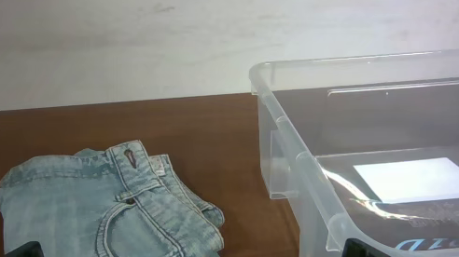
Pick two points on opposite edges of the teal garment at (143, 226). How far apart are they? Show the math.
Actual span ≈ 20.1 cm
Opposite edges: (5, 249), (222, 214)
Apparent span = √((222 - 5)² + (249 - 214)²) = 220 px
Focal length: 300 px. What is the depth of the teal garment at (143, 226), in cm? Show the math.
Distance from the camera = focal length · actual span / apparent span = 300 · 20.1 / 220 = 27.4 cm
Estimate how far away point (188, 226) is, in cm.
26.4
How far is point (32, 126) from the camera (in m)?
0.56
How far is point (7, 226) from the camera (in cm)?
29.0
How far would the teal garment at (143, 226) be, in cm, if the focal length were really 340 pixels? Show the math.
Distance from the camera = focal length · actual span / apparent span = 340 · 20.1 / 220 = 31.1 cm
